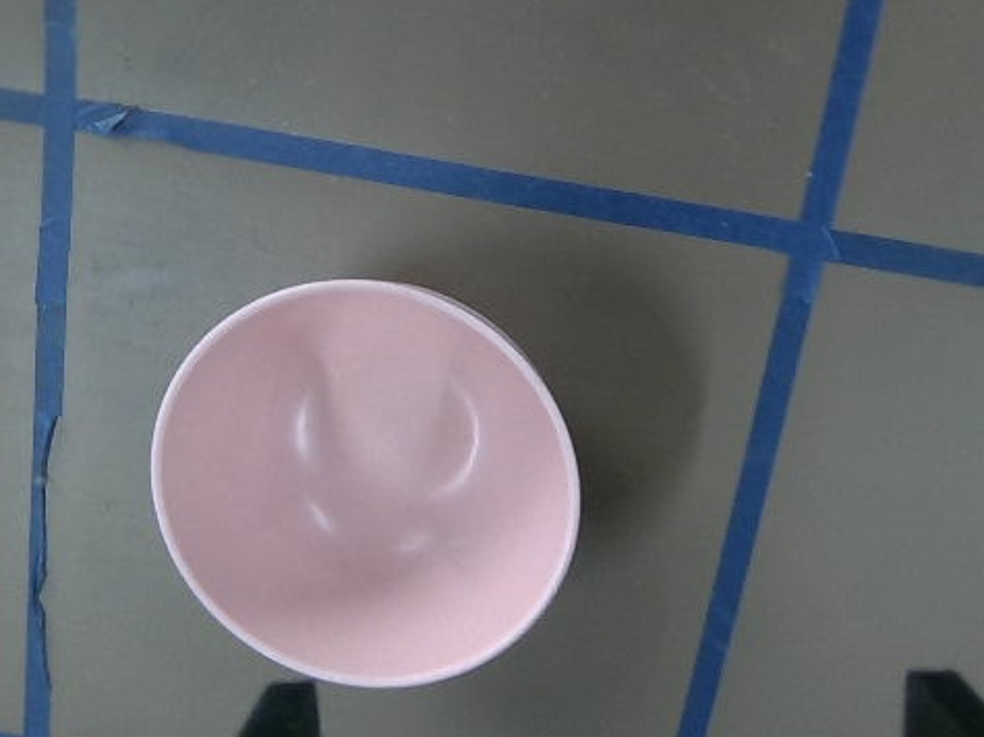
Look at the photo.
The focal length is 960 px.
[request] How far ahead of the fingertips, along the gripper's axis, is the bowl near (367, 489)? A rough figure will do.
[reply] 0.16 m.
[request] State the lateral offset of the bowl with respect to the gripper tips. A rough figure will do.
[reply] Left: 0.07 m.
